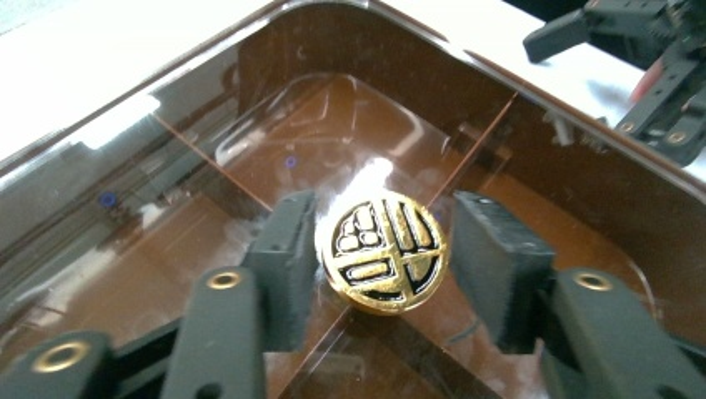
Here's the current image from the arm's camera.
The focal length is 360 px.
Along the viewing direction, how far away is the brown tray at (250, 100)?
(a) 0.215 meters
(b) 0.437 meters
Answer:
(a) 0.215 meters
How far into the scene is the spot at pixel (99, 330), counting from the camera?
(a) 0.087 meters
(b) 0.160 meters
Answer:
(b) 0.160 meters
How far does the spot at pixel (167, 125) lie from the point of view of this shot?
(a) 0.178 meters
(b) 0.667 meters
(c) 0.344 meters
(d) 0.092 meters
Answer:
(a) 0.178 meters
